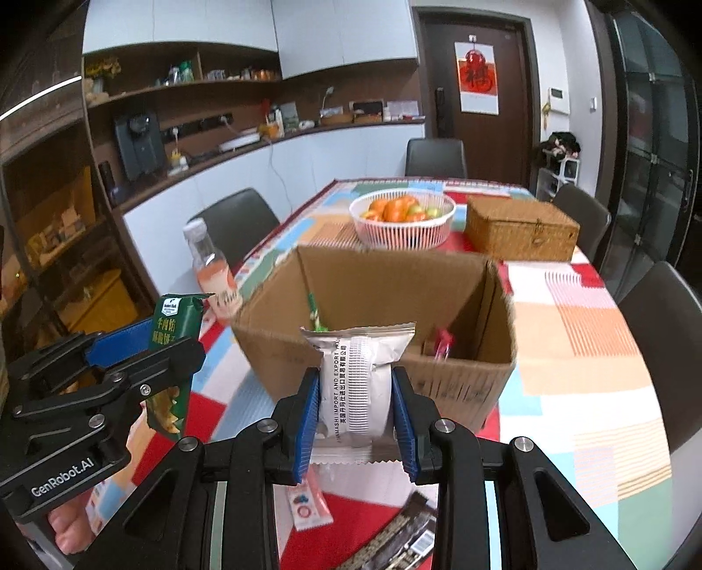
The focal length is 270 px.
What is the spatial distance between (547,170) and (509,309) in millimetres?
2181

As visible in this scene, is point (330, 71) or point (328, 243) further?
point (330, 71)

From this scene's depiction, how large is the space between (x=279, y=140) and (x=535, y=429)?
73.65 inches

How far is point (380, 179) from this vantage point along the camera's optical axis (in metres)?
1.12

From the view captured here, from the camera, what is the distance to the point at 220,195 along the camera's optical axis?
1.11m

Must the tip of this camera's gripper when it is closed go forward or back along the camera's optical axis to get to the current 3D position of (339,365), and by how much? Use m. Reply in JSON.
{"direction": "back", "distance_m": 0.027}

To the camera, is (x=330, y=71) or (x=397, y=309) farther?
(x=330, y=71)

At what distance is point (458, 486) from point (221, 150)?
1660 mm

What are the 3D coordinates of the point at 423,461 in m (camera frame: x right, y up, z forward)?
(0.019, -0.044, 0.064)

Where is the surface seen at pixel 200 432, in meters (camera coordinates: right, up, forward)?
(-0.210, -0.177, 0.292)

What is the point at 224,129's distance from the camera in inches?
57.15

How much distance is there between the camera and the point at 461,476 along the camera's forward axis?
0.05m

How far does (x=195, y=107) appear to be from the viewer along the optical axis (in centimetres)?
115.9

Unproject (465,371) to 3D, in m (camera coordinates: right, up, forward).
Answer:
(0.072, -0.045, 0.162)

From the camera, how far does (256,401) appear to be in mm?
330

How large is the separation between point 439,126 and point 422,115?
0.27m

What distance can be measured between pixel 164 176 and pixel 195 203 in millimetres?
419

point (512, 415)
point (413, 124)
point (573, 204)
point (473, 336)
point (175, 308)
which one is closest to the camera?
point (175, 308)

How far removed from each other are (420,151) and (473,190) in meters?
0.78

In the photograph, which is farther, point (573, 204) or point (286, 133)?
point (286, 133)

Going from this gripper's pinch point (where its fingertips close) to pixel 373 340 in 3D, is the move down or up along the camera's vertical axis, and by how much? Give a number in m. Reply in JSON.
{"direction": "up", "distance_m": 0.021}

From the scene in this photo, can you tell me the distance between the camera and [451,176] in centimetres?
146.3

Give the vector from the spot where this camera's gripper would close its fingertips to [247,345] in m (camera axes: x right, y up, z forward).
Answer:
(-0.097, -0.002, 0.097)

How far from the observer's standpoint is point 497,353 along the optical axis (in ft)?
0.67

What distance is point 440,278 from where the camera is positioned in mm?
289

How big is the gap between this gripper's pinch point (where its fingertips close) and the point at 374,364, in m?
0.03

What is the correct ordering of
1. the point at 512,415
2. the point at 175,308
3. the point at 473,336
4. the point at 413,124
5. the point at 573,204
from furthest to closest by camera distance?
the point at 413,124 > the point at 573,204 > the point at 473,336 > the point at 512,415 > the point at 175,308
